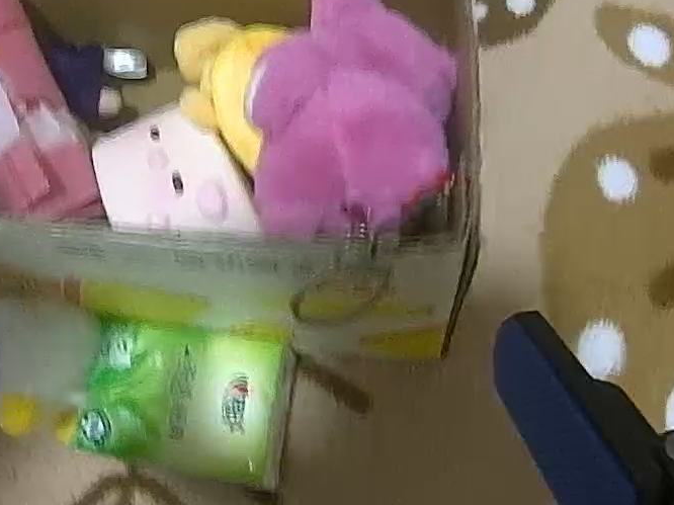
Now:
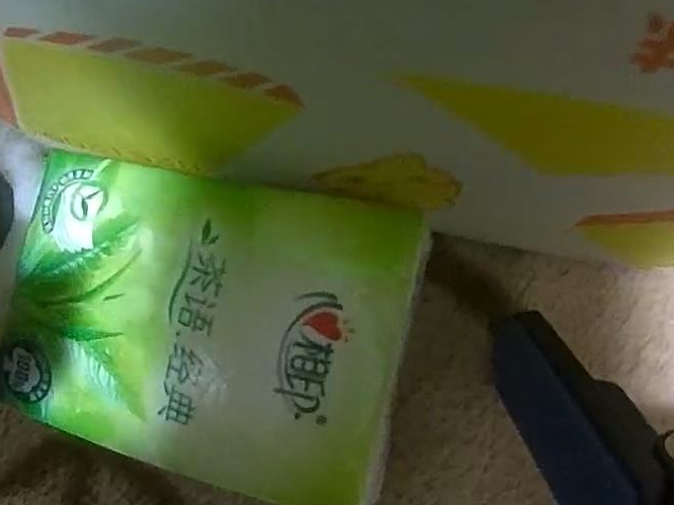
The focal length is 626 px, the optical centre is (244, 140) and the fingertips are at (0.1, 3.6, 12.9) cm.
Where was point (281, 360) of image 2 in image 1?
[222, 406]
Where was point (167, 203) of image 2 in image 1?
[166, 341]
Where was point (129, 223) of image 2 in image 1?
[148, 351]
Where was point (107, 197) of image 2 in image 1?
[136, 340]
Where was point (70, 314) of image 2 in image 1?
[120, 395]
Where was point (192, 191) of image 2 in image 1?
[177, 335]
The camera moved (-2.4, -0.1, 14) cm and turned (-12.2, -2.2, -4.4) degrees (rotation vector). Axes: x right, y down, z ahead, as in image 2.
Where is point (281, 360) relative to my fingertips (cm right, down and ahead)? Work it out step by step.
Same point in image 1: (222, 406)
Lens distortion: too large to triangulate
Depth by eye ≈ 9.8 cm
Right of the camera ≈ 0.6 cm
Down from the camera ≈ 3.6 cm
From the fingertips = (right, down, depth) − fingertips = (0.6, 3.6, 9.8) − (0.1, 3.6, 12.9) = (0.5, 0.0, -3.1) cm
Would the fingertips close on that exact spot? maybe
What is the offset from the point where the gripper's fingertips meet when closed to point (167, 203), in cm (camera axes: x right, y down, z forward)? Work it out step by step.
Same point in image 1: (166, 341)
Lens distortion: too large to triangulate
Depth by eye ≈ 11.0 cm
Right of the camera = (x − centre x) × depth / focal length = (167 − 244) × 11.0 / 626 = -1.4 cm
Down from the camera = (y − centre y) × depth / focal length = (203 − 140) × 11.0 / 626 = 1.1 cm
From the fingertips = (right, down, depth) − fingertips = (-1.4, 1.1, 11.0) − (0.1, 3.6, 12.9) = (-1.5, -2.5, -1.9) cm
Would the fingertips close on that exact spot? no
